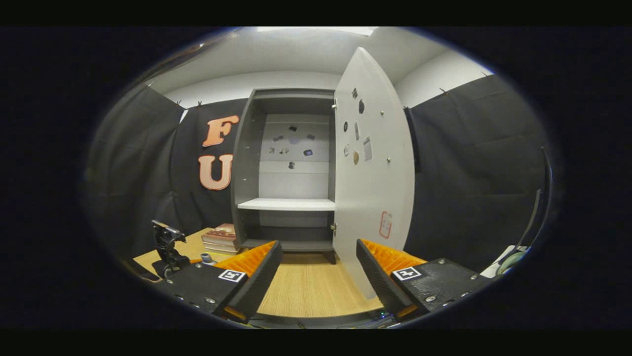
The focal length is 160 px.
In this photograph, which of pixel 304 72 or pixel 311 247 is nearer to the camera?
pixel 311 247

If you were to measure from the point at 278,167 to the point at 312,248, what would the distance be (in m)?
0.158

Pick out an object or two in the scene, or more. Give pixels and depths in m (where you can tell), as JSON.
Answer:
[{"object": "cabinet", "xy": [291, 203]}, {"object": "books", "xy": [219, 237], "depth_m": 0.227}]

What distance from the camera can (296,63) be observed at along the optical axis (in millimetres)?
525

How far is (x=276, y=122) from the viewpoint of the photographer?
0.262m

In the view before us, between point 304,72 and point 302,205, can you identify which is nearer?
point 302,205

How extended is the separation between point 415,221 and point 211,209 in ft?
1.690

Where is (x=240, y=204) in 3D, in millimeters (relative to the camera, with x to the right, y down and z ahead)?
(-100, 34, 189)

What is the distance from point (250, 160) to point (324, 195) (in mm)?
137

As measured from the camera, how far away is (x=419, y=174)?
1.071 ft

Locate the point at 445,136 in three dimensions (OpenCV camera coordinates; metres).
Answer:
(0.292, -0.117, 0.253)

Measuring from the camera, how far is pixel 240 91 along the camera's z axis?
52.6 cm

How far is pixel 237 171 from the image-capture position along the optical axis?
0.182 metres

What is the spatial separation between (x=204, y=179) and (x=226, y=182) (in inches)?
2.75

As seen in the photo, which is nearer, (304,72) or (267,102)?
(267,102)

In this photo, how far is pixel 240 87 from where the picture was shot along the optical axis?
0.527 metres

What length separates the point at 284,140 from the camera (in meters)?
0.262

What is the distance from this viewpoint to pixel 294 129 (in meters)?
0.266
